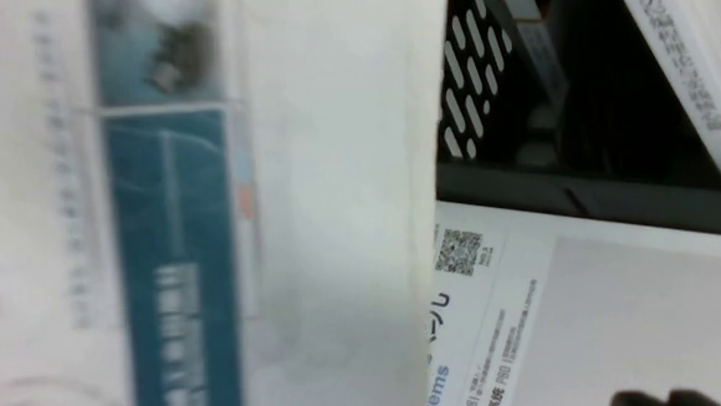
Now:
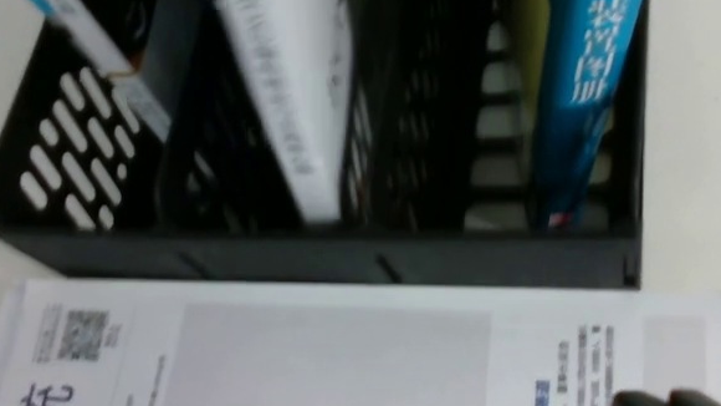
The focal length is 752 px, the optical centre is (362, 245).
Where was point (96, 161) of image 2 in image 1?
[469, 97]
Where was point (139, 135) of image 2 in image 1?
[503, 74]
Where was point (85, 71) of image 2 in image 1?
[469, 13]
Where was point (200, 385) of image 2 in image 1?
[569, 309]
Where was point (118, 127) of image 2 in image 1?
[488, 66]
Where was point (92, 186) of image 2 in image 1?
[464, 119]
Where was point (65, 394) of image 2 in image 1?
[442, 300]
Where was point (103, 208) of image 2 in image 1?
[470, 140]
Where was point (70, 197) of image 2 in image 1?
[448, 128]
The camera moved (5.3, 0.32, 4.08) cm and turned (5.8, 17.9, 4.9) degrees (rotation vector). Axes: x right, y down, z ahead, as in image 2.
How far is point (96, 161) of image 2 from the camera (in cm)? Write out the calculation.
In image 1: (469, 97)
Lens distortion: small
With the camera's turn undone = (469, 97) rotated by (-5.8, -17.9, -4.9) degrees = (223, 176)
Shift in x = 223 - 96 = 127 px
Pixels from centre = 223 - 362 = -139 px
Depth = (focal length * move right - pixels from centre * move ahead) / shift = (752 * 5.3 - (-139) * 4.08) / 127 = (3985.6 - (-567.12)) / 127 = 4552.72 / 127 = 35.8 cm
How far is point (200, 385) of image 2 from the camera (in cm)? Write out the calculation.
In image 1: (569, 309)
Lens distortion: small
With the camera's turn undone = (569, 309) rotated by (-5.8, -17.9, -4.9) degrees = (338, 376)
Shift in x = 338 - 200 = 138 px
Pixels from centre = 338 - 362 = -24 px
Depth = (focal length * move right - pixels from centre * move ahead) / shift = (752 * 5.3 - (-24) * 4.08) / 138 = (3985.6 - (-97.92)) / 138 = 4083.52 / 138 = 29.6 cm
